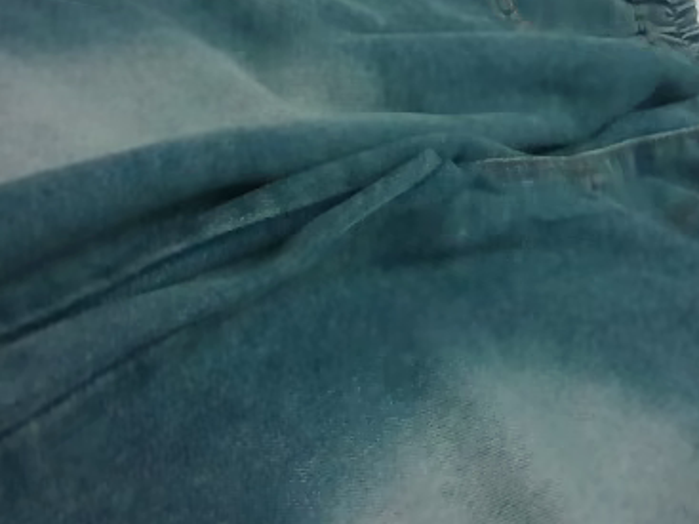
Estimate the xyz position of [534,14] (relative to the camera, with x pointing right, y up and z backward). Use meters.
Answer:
(0.081, 0.109, -0.506)

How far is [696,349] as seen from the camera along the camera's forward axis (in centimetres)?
37.4

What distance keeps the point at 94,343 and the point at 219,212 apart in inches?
2.11

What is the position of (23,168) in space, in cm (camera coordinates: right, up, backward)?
(-8.5, 2.4, -30.2)

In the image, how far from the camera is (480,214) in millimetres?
352

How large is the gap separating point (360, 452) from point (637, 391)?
10.5cm

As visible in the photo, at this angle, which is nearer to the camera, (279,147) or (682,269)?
(279,147)

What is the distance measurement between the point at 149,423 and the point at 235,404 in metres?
0.02

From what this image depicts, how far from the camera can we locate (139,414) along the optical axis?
252 millimetres

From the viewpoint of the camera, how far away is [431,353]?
0.31 meters

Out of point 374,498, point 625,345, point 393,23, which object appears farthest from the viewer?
point 393,23

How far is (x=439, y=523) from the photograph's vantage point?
0.889 ft

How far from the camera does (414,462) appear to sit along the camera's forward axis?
282mm

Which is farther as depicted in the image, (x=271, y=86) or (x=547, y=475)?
(x=271, y=86)

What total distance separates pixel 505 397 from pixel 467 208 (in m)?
0.06

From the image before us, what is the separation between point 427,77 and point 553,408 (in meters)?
0.14

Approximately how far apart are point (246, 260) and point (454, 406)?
2.60 inches

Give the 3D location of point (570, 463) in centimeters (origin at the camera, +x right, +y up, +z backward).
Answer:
(5.7, -5.2, -30.6)

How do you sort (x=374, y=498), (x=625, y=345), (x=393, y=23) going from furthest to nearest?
1. (x=393, y=23)
2. (x=625, y=345)
3. (x=374, y=498)

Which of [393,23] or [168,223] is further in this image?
[393,23]

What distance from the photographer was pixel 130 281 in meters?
0.27

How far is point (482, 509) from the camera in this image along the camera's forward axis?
28.0 centimetres

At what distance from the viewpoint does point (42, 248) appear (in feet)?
0.84
